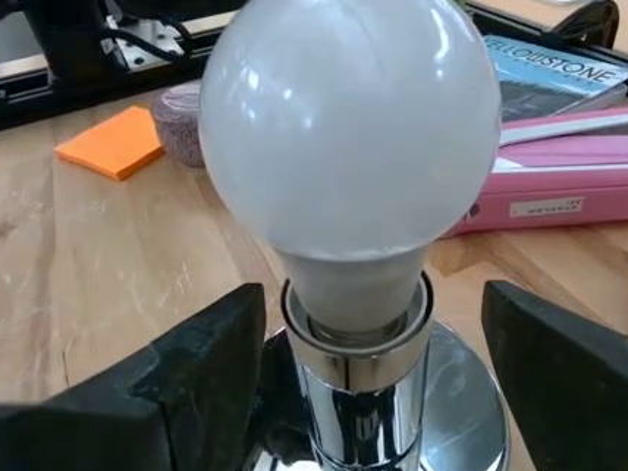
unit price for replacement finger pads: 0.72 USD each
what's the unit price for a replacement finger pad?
It's 0.72 USD each.
distance camera the spot at pixel column 123, row 395
I need it in inches.
2.4 inches
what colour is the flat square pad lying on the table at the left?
It's bright orange.
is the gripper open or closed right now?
It's open, with a wide gap between the two black fingers.
Q: distance between the lightbulb at column 349, row 119 and the spot at pixel column 352, row 207 (inches)?
0.4 inches
Would you say the spot at column 548, row 74 is behind the lightbulb at column 349, row 119, depth-wise, from the camera's view? Write 1 for yes and 0 for no.
1
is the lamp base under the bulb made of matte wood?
No, the base is shiny and chrome-looking, not matte wood.
Of the pink case at column 570, row 178 and the spot at pixel column 256, row 163, which lies nearer to the camera?
the spot at pixel column 256, row 163
